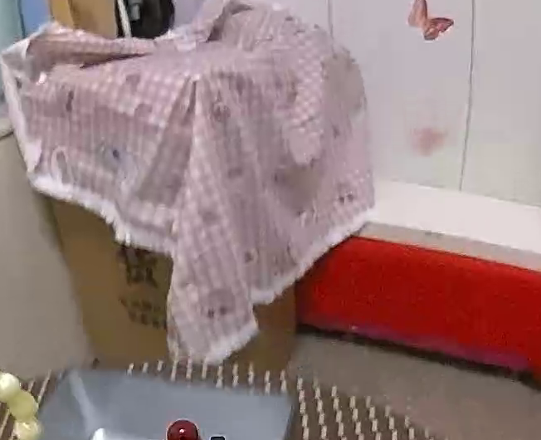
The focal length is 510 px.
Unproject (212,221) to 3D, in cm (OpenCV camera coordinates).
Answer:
(-9.7, 0.2, 85.5)

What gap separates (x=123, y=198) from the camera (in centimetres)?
91.2

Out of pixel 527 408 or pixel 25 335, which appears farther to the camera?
pixel 527 408

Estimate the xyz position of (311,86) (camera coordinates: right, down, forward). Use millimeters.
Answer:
(101, -312, 1169)

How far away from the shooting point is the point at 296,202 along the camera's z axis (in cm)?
114.8

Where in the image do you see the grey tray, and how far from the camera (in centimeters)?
(243, 425), 28.3 centimeters

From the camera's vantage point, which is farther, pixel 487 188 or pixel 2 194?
pixel 487 188

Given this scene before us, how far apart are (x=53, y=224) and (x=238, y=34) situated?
67.9 cm

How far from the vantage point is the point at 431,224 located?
1292mm

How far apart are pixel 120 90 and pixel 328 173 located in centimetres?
56.1

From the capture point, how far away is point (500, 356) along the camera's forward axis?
126.2 cm

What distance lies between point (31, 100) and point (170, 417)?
872 mm

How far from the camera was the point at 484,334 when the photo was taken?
4.124ft

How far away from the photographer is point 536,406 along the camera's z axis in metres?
1.214

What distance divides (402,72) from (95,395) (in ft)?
4.378

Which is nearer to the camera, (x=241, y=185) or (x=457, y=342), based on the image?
(x=241, y=185)

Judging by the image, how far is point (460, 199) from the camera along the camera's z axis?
4.705 ft

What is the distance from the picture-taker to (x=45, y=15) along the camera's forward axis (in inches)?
41.11
